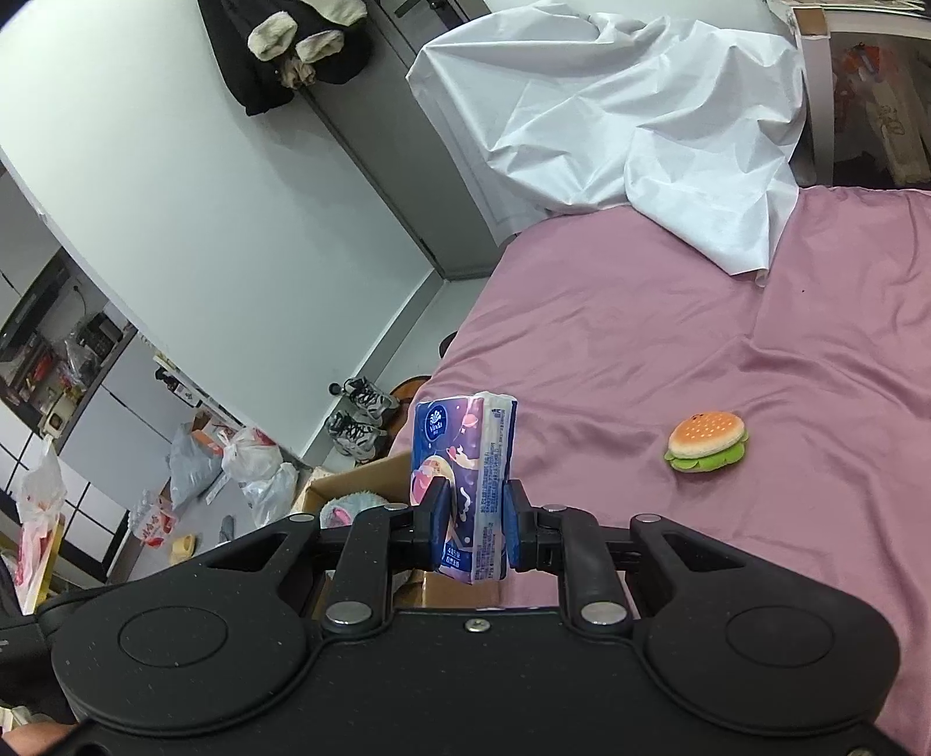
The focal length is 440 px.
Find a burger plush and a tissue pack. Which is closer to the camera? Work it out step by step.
Burger plush: pixel (706, 442), depth ≈ 26.1 cm
Tissue pack: pixel (464, 437), depth ≈ 14.1 cm
Compare the depths: 14.1 < 26.1
Closer to the camera: tissue pack
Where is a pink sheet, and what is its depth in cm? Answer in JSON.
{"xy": [612, 332], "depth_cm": 41.9}
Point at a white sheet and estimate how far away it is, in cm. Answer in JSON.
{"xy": [554, 109], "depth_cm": 60.0}
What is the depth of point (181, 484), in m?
1.66
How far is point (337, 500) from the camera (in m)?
0.36
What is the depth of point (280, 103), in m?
1.08
